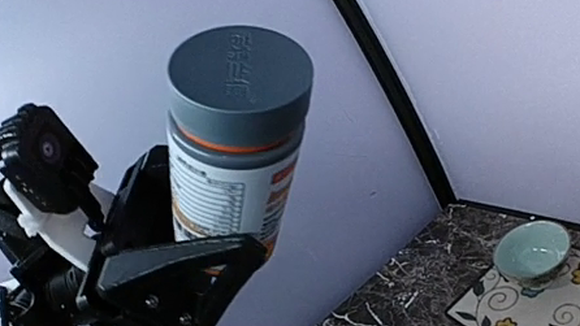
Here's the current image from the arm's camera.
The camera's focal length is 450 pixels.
Would pulling the flowered plate at (532, 324) to the right bring it closer to the centre of the photo?
no
Say someone nudges the flowered plate at (532, 324) straight away from the middle of the picture. Would it slide right or left?
right
